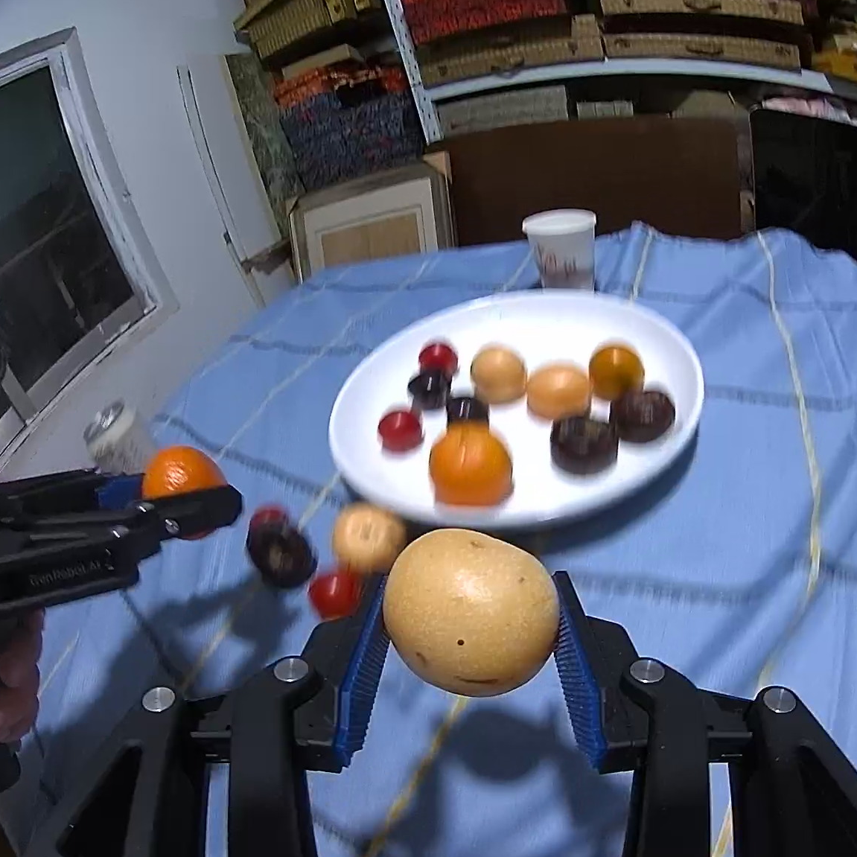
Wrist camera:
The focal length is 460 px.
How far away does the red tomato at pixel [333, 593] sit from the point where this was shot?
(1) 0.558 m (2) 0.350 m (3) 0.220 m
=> (3)
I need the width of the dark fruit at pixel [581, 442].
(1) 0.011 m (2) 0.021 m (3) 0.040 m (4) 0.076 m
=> (3)
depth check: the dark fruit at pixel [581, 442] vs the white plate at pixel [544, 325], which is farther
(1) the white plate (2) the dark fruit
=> (1)
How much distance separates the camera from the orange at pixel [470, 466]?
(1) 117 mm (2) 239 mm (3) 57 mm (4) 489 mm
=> (2)
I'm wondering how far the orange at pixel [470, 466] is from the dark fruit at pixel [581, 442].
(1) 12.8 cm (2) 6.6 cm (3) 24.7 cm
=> (2)
